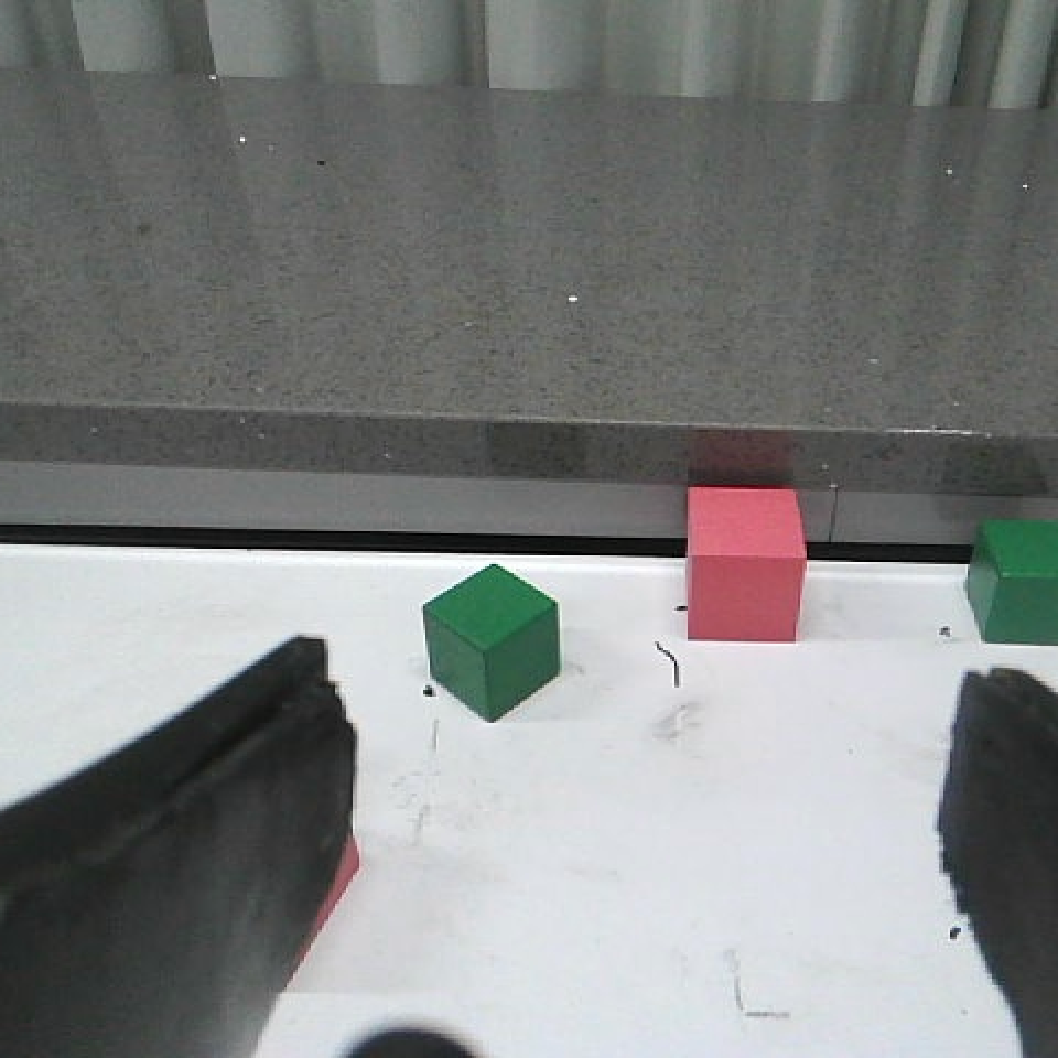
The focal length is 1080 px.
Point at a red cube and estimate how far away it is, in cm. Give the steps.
Location: (746, 563)
Endpoints: (747, 488), (747, 640)
Size in pixels = 640 - 488 = 152 px
True size ≈ 8.2 cm
Distance from the camera = focal length * true size / size in pixels = 1080 * 8.2 / 152 = 58.3 cm
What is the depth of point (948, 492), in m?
0.61
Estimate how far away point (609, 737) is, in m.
0.53
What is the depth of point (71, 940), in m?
0.07
